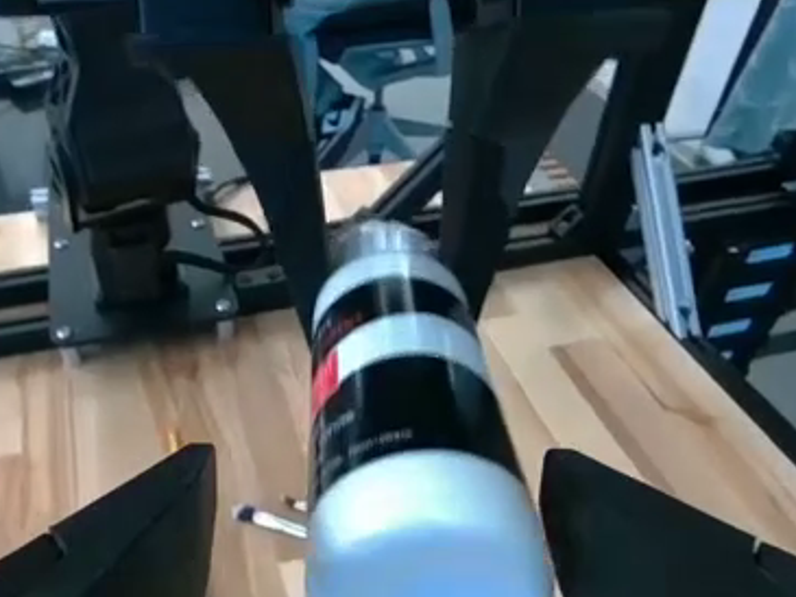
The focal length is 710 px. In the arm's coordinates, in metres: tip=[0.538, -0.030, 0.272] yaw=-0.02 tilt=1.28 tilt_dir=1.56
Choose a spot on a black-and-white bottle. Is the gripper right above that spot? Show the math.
Black-and-white bottle: at (406, 452)
Where the gripper would land: (386, 494)
Gap right in the image ≈ 0.002 m
Gap up in the image ≈ -0.004 m
Image right, in the arm's axes = (cos(yaw), sin(yaw)) = (cos(-0.02), sin(-0.02)) = (1.000, -0.020)
Image up, in the arm's axes = (-sin(yaw), cos(yaw)) = (0.020, 1.000)
Move = gap right × image right + gap up × image up = 0.002 × (1.000, -0.020) + (-0.004) × (0.020, 1.000) = (0.002, -0.004) m
Goal = tip + move = (0.538, -0.030) + (0.002, -0.004) = (0.540, -0.034) m
Length of the move = √(0.002² + (-0.004)²) = 0.004 m
Lined up (within 0.02 m)? 0.004 < 0.02, so yes
